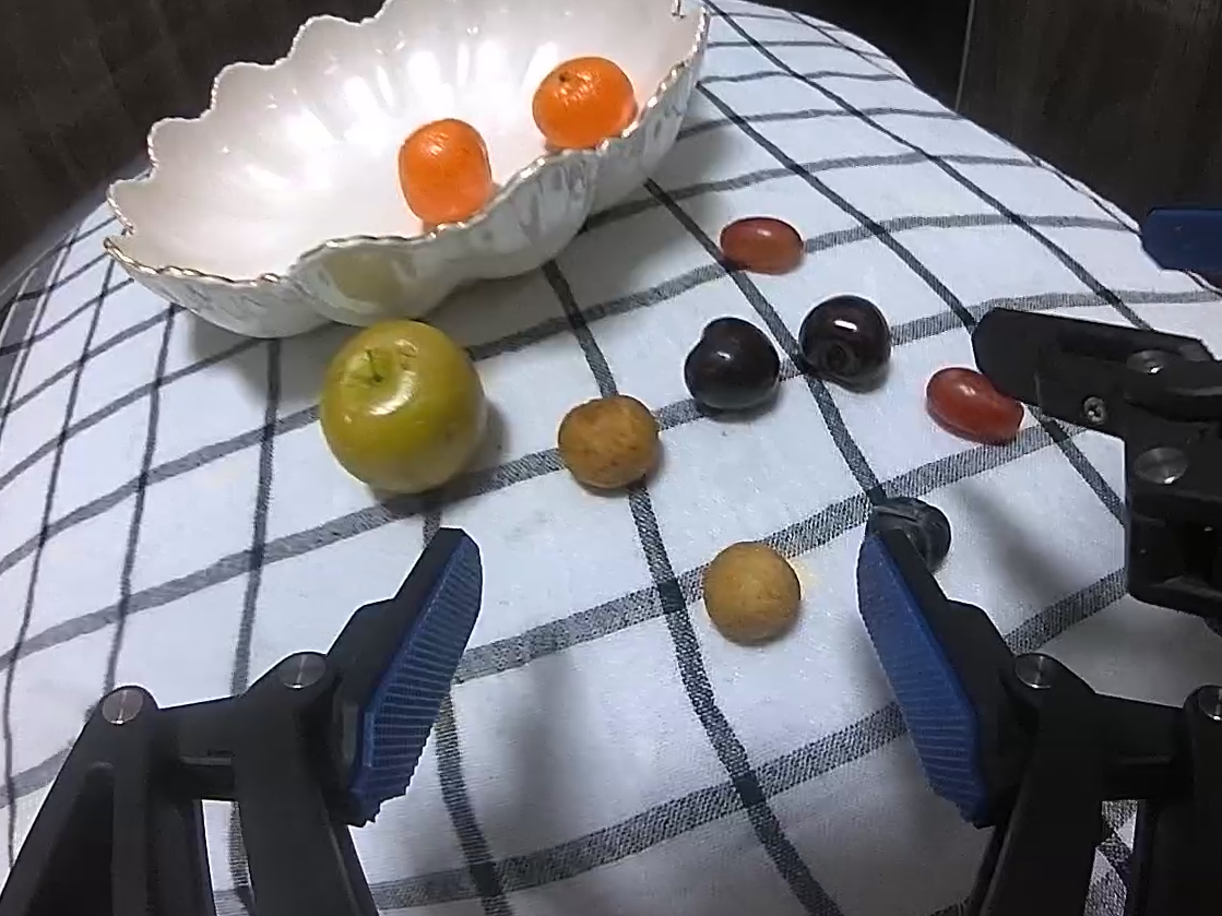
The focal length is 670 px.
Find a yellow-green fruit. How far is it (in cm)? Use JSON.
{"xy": [400, 407], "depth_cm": 16.2}
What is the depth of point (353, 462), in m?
0.163
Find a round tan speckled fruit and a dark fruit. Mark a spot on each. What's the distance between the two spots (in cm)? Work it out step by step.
Round tan speckled fruit: pixel (751, 590), depth ≈ 14.2 cm
Dark fruit: pixel (733, 364), depth ≈ 18.6 cm
Offset across the image ≈ 5.0 cm
Depth offset = 18.6 - 14.2 = 4.4 cm
Straight-line distance = √(offset across the image² + depth offset²) = √(5.0² + 4.4²) = 6.7 cm
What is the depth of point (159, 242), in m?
0.222
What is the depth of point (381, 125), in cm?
34.4
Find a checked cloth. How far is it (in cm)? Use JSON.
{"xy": [649, 827], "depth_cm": 12.0}
